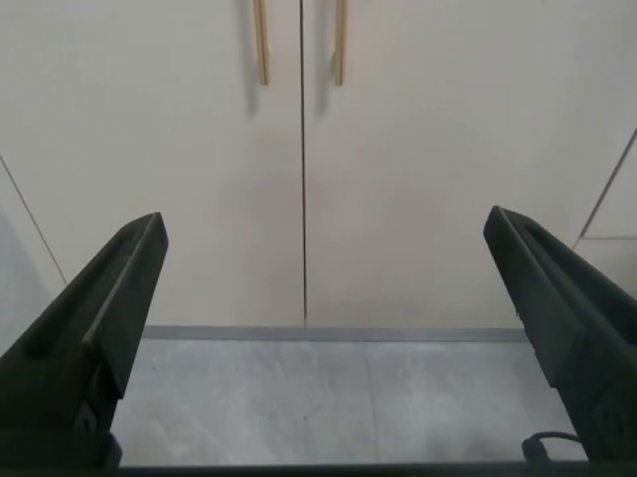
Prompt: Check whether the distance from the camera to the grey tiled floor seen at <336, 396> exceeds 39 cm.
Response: yes

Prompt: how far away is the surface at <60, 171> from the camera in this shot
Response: about 55.0 cm

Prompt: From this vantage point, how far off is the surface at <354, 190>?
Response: about 58.7 cm

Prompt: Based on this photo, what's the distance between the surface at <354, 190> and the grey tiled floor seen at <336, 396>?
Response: about 40.5 cm

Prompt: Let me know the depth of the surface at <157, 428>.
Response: about 72.6 cm

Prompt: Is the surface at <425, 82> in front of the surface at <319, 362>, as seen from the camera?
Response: yes

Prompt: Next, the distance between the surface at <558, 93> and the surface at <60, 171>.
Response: about 62.7 cm

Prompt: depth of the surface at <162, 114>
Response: about 50.9 cm

